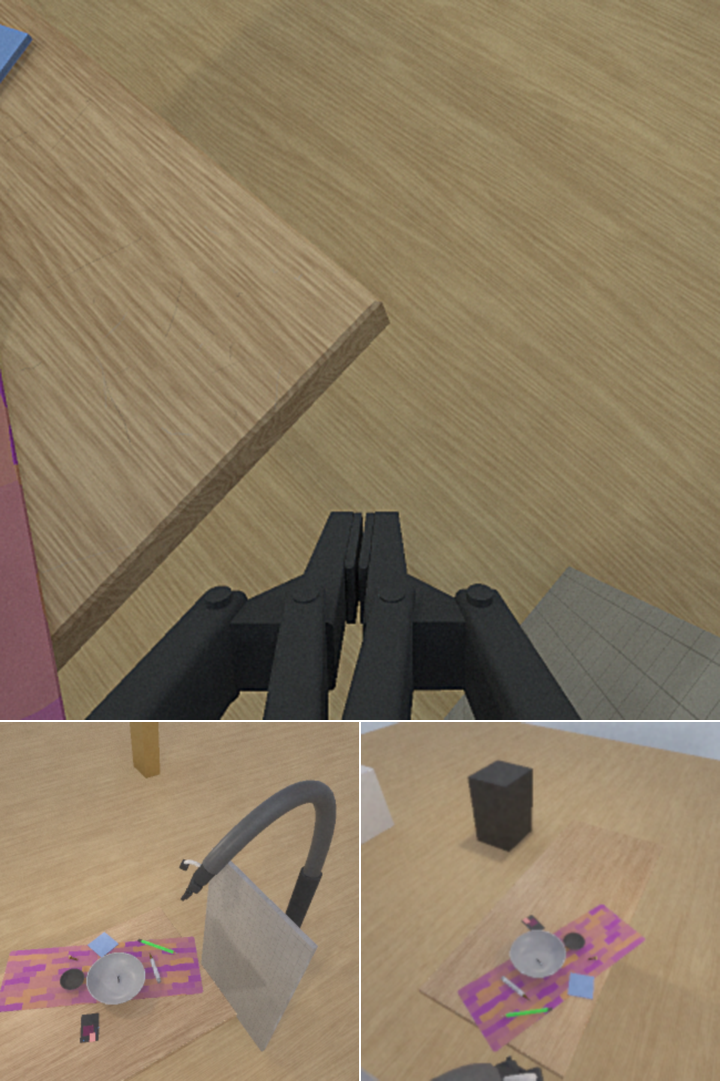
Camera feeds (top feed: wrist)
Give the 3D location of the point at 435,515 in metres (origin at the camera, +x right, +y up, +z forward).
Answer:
(0.115, -0.233, 0.800)

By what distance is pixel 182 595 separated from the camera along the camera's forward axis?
838mm

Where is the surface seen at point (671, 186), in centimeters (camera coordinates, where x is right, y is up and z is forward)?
(53.1, 29.5, 87.4)

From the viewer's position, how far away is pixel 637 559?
731 millimetres

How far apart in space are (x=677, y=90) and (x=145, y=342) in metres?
1.07

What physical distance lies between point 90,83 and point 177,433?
18.5 cm

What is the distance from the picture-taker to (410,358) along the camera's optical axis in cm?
87.6

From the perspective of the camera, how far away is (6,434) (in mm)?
227

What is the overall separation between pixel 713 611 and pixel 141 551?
2.604ft

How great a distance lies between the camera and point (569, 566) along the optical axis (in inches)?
29.36

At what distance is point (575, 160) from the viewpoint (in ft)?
3.02

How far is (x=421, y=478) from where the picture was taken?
81.9cm

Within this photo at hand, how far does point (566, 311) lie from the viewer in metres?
0.85

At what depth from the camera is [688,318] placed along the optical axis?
2.653 ft

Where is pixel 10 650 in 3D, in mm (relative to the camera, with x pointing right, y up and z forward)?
(-123, -103, 202)

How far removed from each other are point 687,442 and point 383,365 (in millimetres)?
476
